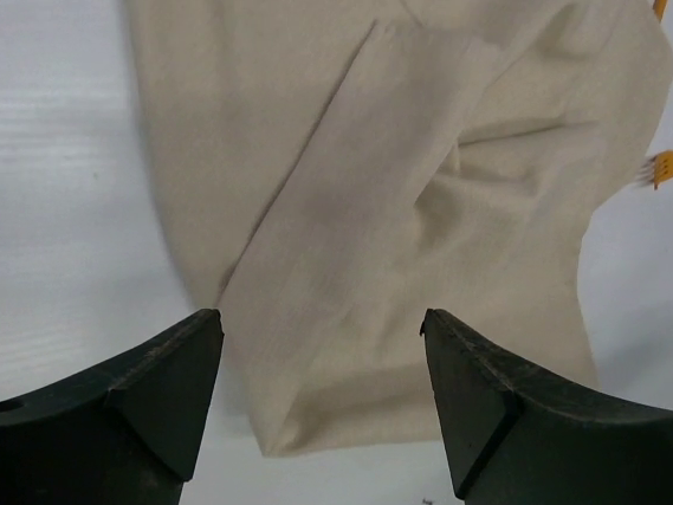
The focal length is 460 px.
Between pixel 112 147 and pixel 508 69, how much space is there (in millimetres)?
234

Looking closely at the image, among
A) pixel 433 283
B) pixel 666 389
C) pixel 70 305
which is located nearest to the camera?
pixel 70 305

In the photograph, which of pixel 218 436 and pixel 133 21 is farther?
pixel 218 436

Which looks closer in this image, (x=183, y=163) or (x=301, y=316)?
(x=183, y=163)

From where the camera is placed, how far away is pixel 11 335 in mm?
221

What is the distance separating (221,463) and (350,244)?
6.04 inches

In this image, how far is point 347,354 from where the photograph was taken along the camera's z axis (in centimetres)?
28.9

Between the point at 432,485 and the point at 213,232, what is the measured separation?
0.836ft

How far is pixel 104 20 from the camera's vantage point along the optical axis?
20.9cm

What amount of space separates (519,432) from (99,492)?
0.071 metres

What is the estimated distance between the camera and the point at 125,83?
217 mm

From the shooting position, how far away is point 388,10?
0.837ft

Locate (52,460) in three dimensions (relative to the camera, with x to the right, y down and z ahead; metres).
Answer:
(-0.040, 0.029, 0.064)

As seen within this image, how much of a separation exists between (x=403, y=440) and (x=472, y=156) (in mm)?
197

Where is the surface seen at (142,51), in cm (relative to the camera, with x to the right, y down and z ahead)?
(-9.0, -9.3, 21.6)

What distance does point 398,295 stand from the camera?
29.5 cm

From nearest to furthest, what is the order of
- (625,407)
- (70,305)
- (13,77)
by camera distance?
(625,407), (13,77), (70,305)

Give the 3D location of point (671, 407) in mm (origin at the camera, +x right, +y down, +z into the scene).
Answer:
(332, 154, 447)

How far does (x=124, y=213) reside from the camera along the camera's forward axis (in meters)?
0.229

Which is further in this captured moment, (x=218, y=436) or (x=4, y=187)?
(x=218, y=436)

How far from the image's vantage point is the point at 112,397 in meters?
0.081

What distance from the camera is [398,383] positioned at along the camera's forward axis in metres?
0.310

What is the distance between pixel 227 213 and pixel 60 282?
0.286 ft
